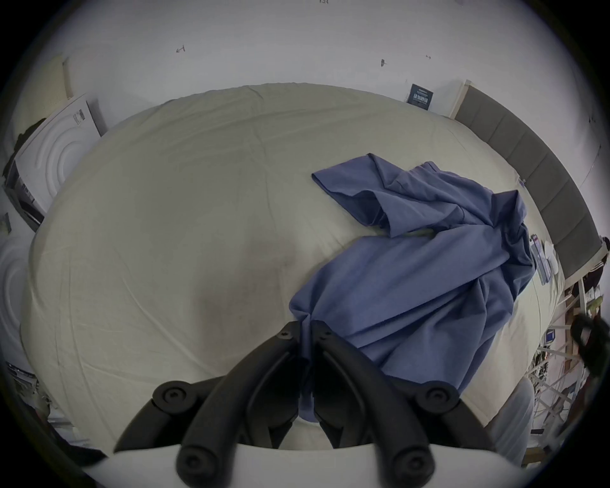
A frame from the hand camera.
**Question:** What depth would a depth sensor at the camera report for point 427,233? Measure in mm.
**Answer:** approx. 179 mm

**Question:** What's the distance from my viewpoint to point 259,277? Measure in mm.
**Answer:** approx. 148 mm

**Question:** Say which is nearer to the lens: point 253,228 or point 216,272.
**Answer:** point 216,272

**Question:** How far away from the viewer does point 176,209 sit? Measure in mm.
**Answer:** approx. 175 mm

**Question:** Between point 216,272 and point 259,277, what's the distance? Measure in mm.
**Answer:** approx. 40 mm

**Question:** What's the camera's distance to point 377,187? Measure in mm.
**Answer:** approx. 210 mm

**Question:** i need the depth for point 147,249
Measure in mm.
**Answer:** approx. 147 mm

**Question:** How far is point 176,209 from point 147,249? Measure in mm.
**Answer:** approx. 57 mm

